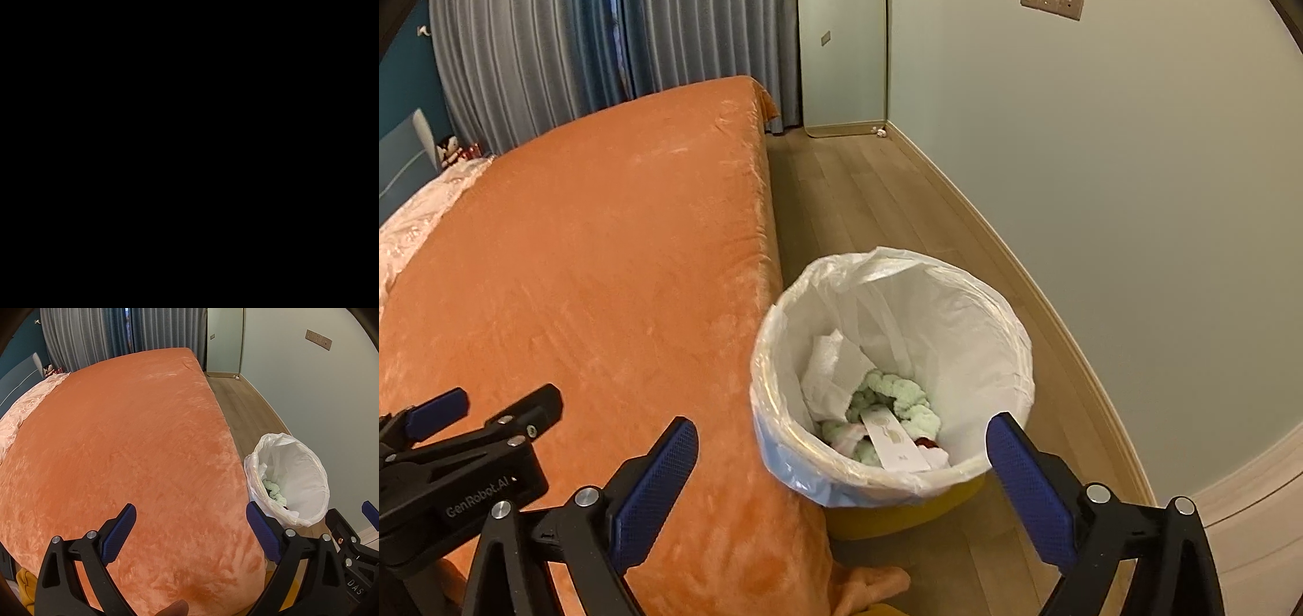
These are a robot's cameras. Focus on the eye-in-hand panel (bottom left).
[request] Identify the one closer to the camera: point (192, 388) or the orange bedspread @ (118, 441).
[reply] orange bedspread @ (118, 441)
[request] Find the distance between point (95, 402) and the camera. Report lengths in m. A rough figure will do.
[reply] 0.51
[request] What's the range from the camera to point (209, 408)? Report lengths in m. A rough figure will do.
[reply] 0.45
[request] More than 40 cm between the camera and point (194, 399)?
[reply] yes
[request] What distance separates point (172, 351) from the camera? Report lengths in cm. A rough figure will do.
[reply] 97
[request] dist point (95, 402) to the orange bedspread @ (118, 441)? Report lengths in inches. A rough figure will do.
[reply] 14
